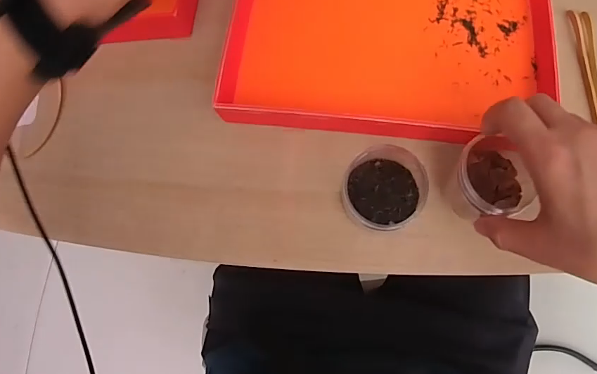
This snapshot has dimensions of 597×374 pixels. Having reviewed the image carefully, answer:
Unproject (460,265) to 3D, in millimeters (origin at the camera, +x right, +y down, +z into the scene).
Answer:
(138, 69, 351)

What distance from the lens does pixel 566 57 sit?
1.213ft

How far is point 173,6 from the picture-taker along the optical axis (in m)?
0.36

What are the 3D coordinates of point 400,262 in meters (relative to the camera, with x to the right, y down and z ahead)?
(0.085, 0.064, 0.356)

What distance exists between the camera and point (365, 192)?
0.35 meters

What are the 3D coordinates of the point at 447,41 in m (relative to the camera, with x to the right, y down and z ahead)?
(0.137, -0.136, 0.371)

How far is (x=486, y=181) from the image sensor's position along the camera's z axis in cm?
32.1

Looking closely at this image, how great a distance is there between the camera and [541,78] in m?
0.35

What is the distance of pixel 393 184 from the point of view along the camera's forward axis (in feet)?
1.14

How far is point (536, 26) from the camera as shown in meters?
0.36

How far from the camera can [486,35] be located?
0.37m

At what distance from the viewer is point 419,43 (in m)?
0.37
